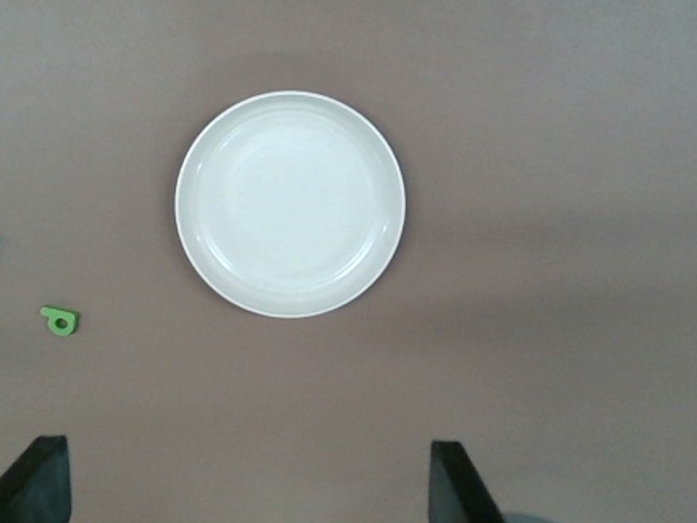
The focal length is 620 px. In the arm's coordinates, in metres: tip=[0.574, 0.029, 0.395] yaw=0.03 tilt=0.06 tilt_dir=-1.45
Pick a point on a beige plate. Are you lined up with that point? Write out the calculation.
Beige plate: pixel (289, 205)
Where the gripper would land: (276, 221)
Gap right in the image ≈ 0.011 m
Gap up in the image ≈ 0.015 m
Image right, in the arm's axes = (cos(yaw), sin(yaw)) = (cos(0.03), sin(0.03)) = (1.000, 0.030)
Image up, in the arm's axes = (-sin(yaw), cos(yaw)) = (-0.030, 1.000)
Move = gap right * image right + gap up * image up = 0.011 * (1.000, 0.030) + 0.015 * (-0.030, 1.000) = (0.011, 0.015) m
New position = tip + move = (0.574, 0.029) + (0.011, 0.015) = (0.585, 0.044) m
Distance to move = sqrt(0.011^2 + 0.015^2) = 0.019 m
Lined up (within 0.02 m)? 0.019 < 0.02, so yes
